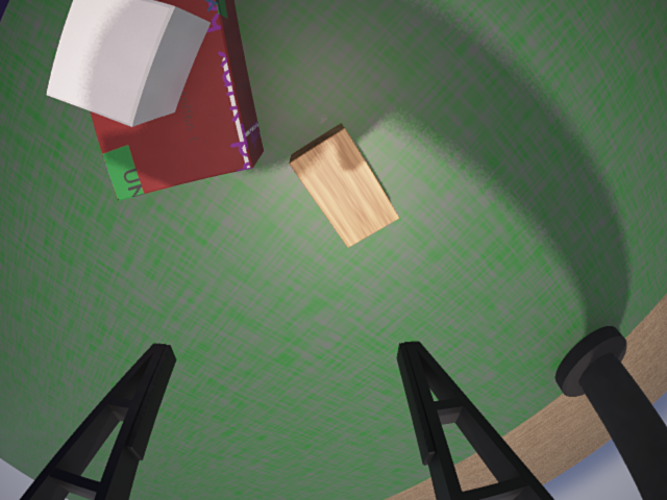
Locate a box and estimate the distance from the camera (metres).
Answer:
[198, 121], 0.130 metres

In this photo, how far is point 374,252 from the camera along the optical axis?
20.8 cm

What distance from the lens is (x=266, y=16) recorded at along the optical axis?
0.460 ft

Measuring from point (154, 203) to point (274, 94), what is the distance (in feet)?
0.31

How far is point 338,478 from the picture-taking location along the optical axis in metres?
0.36

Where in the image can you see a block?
(343, 185)

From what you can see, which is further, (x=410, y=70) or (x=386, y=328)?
(x=386, y=328)

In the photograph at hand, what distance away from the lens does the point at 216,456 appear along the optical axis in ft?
1.07

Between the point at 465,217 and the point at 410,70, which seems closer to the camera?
the point at 410,70

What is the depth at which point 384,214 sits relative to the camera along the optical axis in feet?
0.57

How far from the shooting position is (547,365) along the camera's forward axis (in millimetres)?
282

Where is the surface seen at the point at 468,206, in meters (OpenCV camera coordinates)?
(0.082, -0.026, 0.197)

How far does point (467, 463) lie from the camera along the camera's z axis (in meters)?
2.18

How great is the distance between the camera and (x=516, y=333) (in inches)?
10.00

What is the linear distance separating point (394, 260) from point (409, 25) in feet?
0.45

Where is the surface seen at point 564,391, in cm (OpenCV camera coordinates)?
(24.2, 14.8, 28.0)

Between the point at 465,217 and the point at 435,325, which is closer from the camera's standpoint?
the point at 465,217

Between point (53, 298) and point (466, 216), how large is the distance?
318 millimetres

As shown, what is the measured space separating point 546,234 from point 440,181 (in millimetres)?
96
